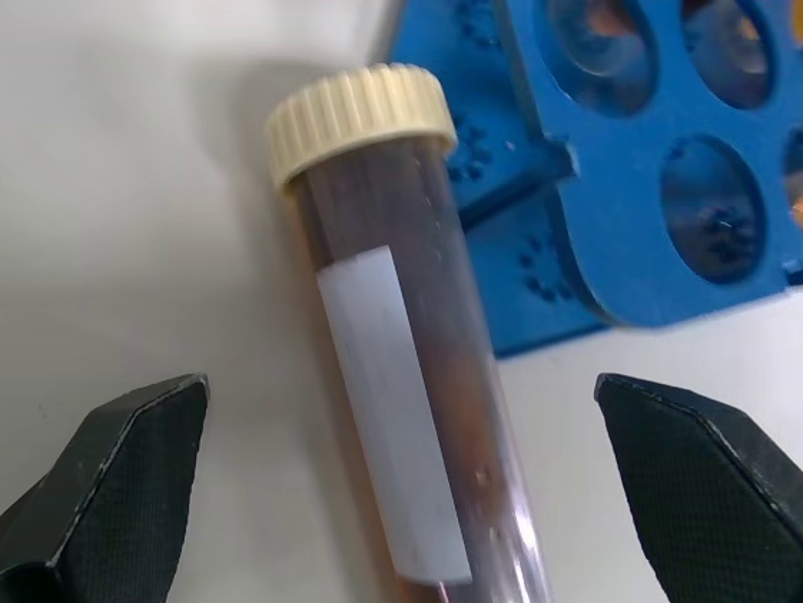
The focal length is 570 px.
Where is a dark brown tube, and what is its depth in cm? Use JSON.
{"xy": [398, 414], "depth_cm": 10.5}
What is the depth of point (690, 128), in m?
0.11
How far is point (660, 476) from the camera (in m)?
0.08
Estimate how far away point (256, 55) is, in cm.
12.3
